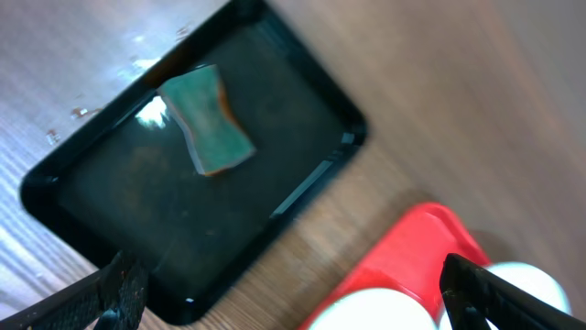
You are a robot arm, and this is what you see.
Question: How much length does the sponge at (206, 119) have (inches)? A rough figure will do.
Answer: 4 inches

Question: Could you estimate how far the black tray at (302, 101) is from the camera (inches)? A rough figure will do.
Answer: 13 inches

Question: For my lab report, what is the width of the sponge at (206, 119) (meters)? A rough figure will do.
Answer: 0.05 meters

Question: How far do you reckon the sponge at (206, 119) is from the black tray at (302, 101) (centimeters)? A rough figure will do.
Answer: 11 centimeters

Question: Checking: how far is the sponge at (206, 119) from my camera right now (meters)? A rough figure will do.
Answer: 0.27 meters

